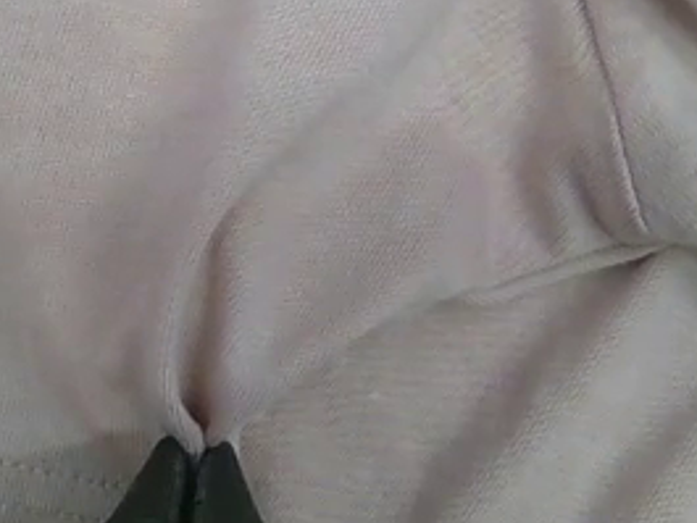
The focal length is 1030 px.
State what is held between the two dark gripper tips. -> A pinched fold of fabric
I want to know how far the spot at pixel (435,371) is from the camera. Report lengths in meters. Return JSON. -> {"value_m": 0.150}
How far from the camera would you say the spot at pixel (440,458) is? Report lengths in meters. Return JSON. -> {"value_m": 0.149}
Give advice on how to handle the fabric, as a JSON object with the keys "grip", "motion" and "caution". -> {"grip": "pinch a raised fold gently but firmly", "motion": "lift slowly and smoothly", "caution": "avoid pulling hard on the seams or snagging the knit"}
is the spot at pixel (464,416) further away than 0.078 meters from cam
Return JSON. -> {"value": true}
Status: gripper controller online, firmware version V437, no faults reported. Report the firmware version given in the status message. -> V437
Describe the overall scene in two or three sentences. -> A pale, pinkish-grey knitted fabric fills the view, with soft folds and creases running across it. Two dark gripper tips at the bottom edge are closed on a pinch of the material. Seams are visible at the upper right, and a line of stitching runs along the lower left.
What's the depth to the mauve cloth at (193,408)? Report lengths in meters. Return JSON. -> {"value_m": 0.140}
